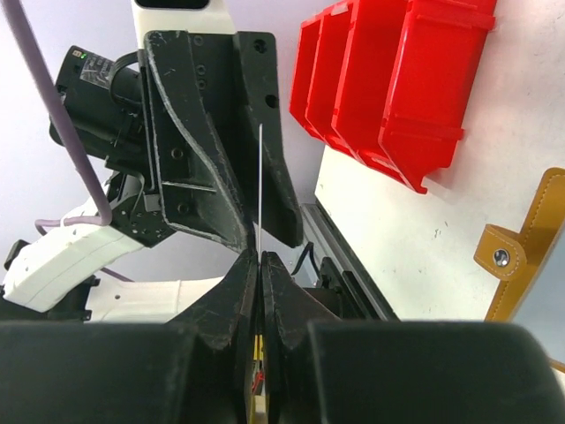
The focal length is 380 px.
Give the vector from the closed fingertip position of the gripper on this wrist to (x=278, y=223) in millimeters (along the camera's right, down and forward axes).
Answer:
(8, -13, 15)

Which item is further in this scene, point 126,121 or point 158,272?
point 158,272

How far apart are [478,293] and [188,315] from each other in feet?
0.950

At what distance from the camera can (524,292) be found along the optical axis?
8.08 inches

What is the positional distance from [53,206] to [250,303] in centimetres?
72.0

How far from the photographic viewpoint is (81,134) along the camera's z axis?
27.0cm

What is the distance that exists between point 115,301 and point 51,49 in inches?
16.63

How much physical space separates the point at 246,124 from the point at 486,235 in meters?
0.145

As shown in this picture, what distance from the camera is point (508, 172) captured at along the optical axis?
0.290m

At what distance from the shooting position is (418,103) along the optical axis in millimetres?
322

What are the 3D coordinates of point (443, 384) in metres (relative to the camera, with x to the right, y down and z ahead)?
(0.013, 0.014, 0.031)

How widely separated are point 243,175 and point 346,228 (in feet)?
1.339

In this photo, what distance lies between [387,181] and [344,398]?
457 mm

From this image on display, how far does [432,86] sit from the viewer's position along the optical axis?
32.1cm

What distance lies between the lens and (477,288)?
12.25 inches

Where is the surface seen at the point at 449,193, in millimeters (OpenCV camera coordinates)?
(151, -17, 353)

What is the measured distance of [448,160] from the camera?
0.352 metres

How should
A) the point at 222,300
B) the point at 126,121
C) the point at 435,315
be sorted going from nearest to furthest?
the point at 222,300
the point at 126,121
the point at 435,315

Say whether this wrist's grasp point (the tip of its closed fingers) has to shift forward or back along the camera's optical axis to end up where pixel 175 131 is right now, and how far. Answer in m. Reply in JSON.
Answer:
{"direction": "forward", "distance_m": 0.051}

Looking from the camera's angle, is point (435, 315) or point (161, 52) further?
point (435, 315)

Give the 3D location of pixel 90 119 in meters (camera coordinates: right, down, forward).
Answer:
(-0.132, -0.063, 0.256)

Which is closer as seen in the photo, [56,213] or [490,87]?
[490,87]

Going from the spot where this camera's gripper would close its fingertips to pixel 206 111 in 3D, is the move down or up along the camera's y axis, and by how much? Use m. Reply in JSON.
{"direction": "up", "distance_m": 0.069}

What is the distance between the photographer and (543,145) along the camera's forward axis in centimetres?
26.4

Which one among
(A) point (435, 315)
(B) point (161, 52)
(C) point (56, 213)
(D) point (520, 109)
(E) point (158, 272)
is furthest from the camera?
(E) point (158, 272)

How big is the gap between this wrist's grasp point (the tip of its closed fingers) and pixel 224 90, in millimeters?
99

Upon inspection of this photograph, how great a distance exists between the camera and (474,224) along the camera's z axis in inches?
12.61
